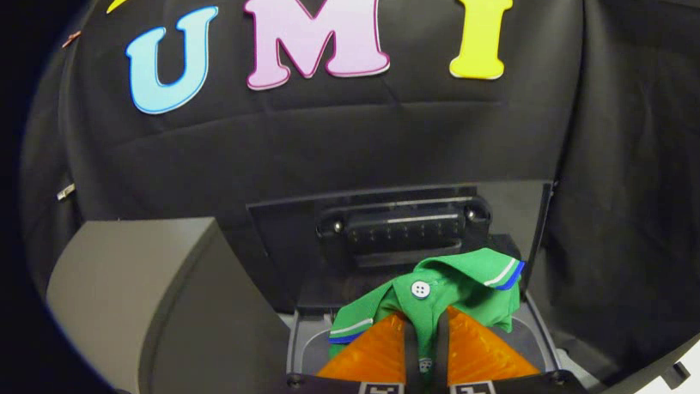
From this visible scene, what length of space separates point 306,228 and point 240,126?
498 mm

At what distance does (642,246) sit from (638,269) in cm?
8.5

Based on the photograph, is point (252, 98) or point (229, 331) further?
point (252, 98)

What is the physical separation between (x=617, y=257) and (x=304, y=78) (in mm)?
1027

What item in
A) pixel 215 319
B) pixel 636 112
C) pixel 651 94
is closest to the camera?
pixel 215 319

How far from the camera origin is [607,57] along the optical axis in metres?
0.416

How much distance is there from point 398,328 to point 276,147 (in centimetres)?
66.8

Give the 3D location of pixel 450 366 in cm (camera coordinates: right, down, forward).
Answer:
(3.0, 6.9, 7.7)

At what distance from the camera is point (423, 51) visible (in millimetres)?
568

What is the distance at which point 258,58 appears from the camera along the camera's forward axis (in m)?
0.586

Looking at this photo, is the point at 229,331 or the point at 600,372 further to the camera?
the point at 600,372

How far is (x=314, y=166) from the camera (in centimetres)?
73.7

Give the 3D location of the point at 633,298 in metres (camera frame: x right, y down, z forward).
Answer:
(0.782, 0.362, 0.445)

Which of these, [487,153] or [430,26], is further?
[487,153]

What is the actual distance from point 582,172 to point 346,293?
773 millimetres

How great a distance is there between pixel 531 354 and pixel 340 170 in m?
0.635

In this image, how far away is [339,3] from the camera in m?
0.507

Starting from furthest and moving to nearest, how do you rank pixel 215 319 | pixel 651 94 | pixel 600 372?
pixel 600 372 → pixel 651 94 → pixel 215 319

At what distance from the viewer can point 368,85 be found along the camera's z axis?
2.041ft

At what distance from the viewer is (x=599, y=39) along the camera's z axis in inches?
16.19

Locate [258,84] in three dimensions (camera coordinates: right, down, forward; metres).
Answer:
(-0.246, -0.308, 0.623)

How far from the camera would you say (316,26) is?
542mm

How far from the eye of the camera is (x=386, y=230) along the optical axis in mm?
297
